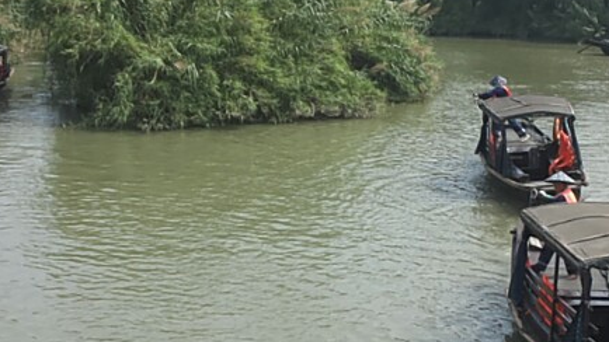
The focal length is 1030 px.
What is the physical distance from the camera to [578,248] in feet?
32.6

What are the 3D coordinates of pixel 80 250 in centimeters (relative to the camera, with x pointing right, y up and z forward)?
(-328, -117, 1527)

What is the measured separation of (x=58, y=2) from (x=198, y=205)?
9299mm

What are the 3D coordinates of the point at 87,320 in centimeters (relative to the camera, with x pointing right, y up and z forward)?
(-260, -180, 1246)

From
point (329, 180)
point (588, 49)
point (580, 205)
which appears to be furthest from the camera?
point (588, 49)

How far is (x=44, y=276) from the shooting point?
46.1ft

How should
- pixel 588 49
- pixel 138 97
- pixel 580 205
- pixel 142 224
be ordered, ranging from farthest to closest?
1. pixel 588 49
2. pixel 138 97
3. pixel 142 224
4. pixel 580 205

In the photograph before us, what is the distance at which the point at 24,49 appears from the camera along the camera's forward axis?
41.3 metres

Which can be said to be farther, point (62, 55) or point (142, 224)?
point (62, 55)

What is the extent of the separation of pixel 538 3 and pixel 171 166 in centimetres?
4321

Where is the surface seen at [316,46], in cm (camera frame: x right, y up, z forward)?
(32, 322, 2683)

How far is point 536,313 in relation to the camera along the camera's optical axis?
1091 cm

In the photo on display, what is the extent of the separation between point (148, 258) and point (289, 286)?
2.38m

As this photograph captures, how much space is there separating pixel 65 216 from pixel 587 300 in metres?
10.2

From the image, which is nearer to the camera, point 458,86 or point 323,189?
point 323,189

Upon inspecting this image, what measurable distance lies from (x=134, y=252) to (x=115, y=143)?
338 inches

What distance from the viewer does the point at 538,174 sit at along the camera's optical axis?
59.9 feet

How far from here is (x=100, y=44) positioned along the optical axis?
24.4 m

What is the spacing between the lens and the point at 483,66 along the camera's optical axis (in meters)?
42.3

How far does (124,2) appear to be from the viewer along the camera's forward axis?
2534 cm

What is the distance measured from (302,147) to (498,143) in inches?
219

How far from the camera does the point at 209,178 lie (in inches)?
787

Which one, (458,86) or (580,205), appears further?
(458,86)
